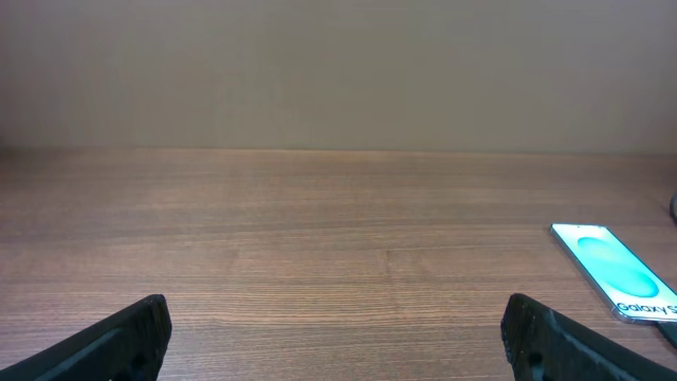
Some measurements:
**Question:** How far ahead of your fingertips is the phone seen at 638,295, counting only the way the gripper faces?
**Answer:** about 18.0 cm

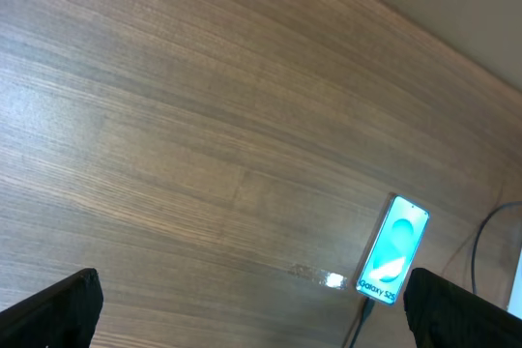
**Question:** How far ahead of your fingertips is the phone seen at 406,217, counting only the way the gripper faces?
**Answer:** about 30.3 cm

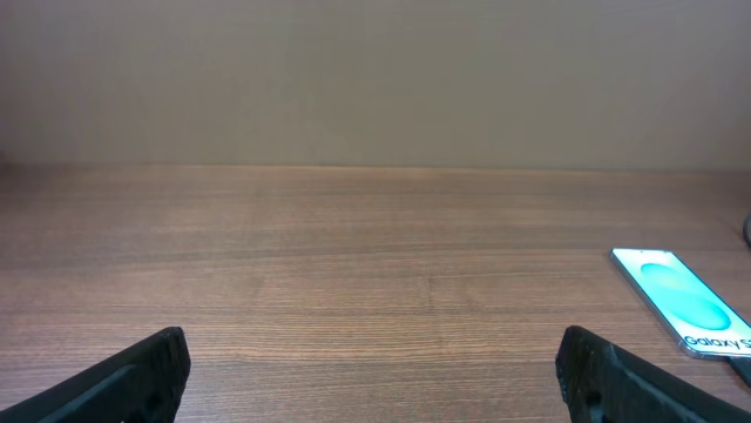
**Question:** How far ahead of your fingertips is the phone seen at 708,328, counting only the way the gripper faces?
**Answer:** about 18.0 cm

